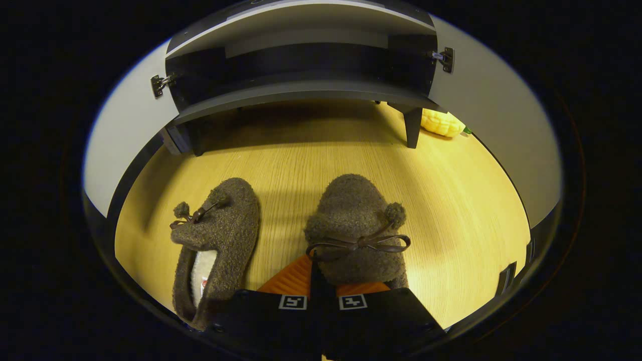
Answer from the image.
| the wooden floor seen at [451, 180] depth (from camera) | 22.4 cm |
| more distant of point [338, 277] / the open shoe cabinet seen at [301, 92] | the open shoe cabinet seen at [301, 92] |
| viewer distance to point [419, 209] | 19.2 cm |
